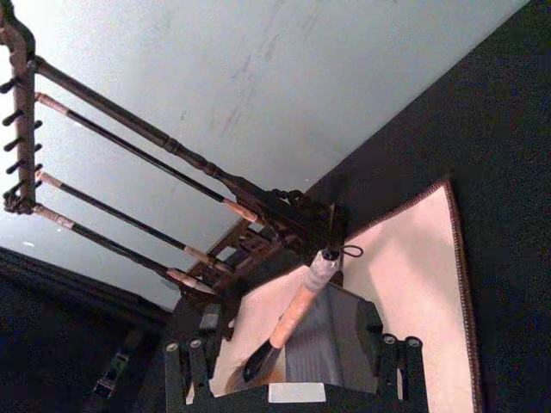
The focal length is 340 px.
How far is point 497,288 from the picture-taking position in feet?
0.653

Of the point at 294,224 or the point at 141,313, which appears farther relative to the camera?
the point at 141,313

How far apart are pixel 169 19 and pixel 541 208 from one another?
0.396 meters

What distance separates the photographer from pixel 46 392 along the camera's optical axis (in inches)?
35.66

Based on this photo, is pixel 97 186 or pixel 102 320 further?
pixel 102 320

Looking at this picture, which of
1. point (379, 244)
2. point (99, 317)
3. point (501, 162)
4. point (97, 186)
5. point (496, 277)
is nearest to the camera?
point (496, 277)

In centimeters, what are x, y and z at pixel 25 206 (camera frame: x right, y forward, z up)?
(-32.5, 44.0, 0.0)

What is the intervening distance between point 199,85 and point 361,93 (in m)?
0.207

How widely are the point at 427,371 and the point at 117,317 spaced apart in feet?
3.532

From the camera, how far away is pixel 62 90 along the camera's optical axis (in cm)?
49.0

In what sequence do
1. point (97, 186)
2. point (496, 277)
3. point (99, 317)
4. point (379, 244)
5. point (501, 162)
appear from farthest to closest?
point (99, 317) > point (97, 186) > point (379, 244) > point (501, 162) > point (496, 277)

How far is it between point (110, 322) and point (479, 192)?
1.119 meters

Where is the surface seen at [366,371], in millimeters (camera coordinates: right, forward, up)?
(63, 228, -111)

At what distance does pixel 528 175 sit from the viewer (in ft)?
0.710

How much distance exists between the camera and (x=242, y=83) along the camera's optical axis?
16.84 inches

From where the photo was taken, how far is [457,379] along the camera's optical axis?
7.50 inches

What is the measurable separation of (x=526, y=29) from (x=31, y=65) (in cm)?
40.6

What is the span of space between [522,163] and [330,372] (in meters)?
0.187

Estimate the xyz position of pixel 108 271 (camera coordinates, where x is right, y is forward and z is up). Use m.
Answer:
(-0.492, 1.008, -0.193)

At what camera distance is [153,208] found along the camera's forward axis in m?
0.692

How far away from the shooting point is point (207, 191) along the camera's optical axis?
1.067 ft

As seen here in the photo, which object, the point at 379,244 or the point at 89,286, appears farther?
the point at 89,286

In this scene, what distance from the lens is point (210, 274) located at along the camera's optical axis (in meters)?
0.486
